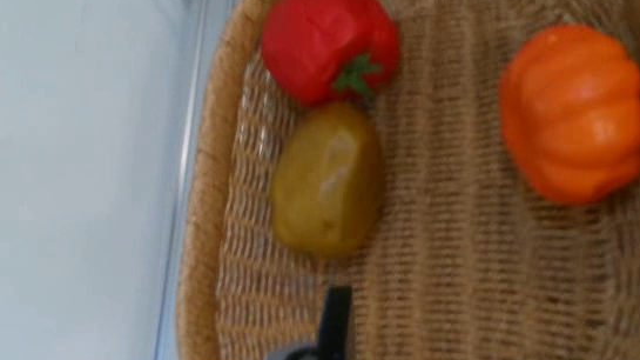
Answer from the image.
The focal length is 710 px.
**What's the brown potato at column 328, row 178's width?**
Somewhere near 6 cm.

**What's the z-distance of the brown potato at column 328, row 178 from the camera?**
About 39 cm from the camera.

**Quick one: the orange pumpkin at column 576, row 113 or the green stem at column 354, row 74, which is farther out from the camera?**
Probably the green stem.

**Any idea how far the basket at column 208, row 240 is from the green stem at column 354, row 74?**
Just about 13 cm.

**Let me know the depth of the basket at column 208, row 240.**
Looks like 40 cm.

